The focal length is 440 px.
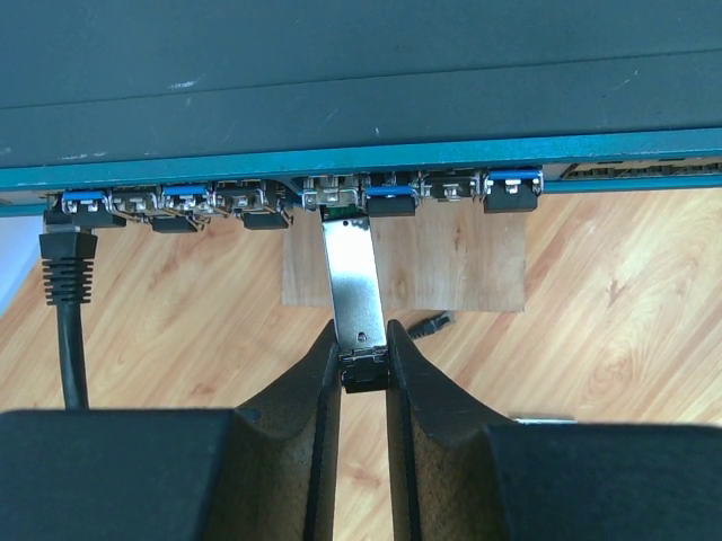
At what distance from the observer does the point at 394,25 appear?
0.321ft

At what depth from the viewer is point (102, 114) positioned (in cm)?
10.6

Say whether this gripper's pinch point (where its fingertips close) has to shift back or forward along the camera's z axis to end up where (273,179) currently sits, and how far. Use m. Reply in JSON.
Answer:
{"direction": "back", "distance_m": 0.036}

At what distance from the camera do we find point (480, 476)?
35mm

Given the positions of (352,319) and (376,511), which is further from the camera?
(376,511)

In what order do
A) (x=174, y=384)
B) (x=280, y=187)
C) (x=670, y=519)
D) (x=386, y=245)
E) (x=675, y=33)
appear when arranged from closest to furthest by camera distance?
(x=670, y=519) < (x=675, y=33) < (x=280, y=187) < (x=386, y=245) < (x=174, y=384)

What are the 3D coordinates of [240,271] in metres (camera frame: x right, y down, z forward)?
(-0.127, -0.003, 0.438)

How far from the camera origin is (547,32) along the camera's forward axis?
9.3 cm

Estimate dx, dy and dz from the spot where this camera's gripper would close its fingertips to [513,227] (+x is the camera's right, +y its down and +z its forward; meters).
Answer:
(0.129, -0.062, 0.239)

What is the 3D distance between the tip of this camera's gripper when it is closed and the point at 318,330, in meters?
0.281

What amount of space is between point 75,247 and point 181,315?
0.337 meters

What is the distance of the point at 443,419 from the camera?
0.074 metres

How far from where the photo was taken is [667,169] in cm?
11.4

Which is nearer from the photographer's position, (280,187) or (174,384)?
(280,187)

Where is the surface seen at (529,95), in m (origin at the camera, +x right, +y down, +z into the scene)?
(0.034, -0.038, 0.093)

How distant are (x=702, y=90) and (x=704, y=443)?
0.280 feet

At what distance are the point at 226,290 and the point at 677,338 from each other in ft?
1.360

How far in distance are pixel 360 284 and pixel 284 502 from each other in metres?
0.073

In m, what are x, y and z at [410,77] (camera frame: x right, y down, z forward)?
(0.009, -0.043, 0.097)

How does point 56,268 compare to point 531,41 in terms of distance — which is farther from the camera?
point 56,268

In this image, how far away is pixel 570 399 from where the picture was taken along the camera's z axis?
1.265ft

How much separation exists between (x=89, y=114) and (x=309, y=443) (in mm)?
98

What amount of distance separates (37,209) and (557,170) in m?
0.166

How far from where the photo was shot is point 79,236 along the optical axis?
13.1 centimetres

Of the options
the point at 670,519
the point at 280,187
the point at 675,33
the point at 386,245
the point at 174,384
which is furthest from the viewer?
the point at 174,384

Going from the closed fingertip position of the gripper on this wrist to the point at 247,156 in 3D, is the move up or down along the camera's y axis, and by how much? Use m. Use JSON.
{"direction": "up", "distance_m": 0.048}

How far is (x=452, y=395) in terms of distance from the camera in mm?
88
